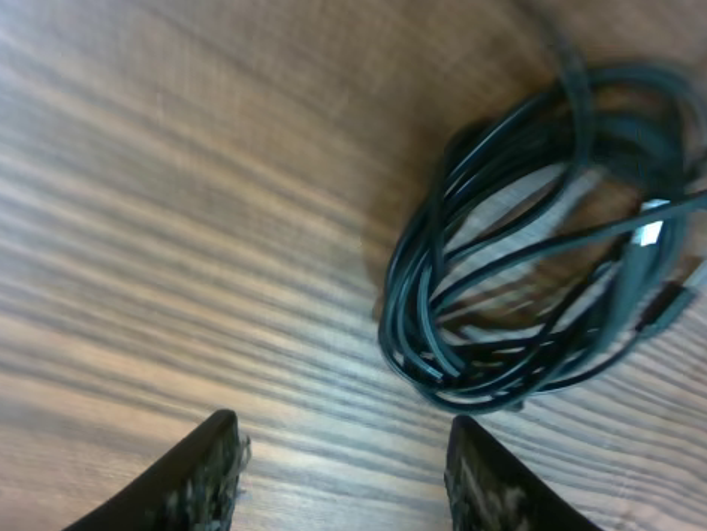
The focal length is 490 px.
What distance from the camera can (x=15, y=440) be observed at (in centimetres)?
16.6

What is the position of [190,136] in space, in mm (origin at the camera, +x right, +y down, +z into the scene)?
(-41, -32, 120)

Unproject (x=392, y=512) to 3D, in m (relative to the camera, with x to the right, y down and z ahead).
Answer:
(0.018, 0.116, 0.227)

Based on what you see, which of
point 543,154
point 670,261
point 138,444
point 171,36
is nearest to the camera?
point 171,36

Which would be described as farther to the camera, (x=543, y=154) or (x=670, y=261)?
(x=670, y=261)

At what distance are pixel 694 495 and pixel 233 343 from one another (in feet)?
0.891

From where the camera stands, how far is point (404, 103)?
0.124 meters

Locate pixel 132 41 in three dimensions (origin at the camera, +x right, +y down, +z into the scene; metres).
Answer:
(-0.049, -0.050, 0.107)

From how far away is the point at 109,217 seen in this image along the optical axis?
5.04 inches

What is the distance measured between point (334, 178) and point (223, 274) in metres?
0.044

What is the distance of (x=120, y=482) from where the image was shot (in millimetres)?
185

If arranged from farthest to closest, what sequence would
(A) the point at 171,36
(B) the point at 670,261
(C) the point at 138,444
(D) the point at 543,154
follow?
(C) the point at 138,444 > (B) the point at 670,261 > (D) the point at 543,154 > (A) the point at 171,36

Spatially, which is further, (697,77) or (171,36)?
(697,77)

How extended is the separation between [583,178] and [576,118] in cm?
1.9

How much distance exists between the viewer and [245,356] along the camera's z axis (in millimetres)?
162

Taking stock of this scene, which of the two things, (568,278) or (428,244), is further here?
(568,278)

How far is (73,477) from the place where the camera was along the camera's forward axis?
180 mm

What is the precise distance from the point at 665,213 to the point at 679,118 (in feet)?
0.089

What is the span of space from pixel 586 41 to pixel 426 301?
0.263ft

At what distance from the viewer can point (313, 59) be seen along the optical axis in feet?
0.378

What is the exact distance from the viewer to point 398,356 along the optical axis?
0.159 meters

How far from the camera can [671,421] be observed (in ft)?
0.730

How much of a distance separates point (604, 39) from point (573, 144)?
1.04 inches
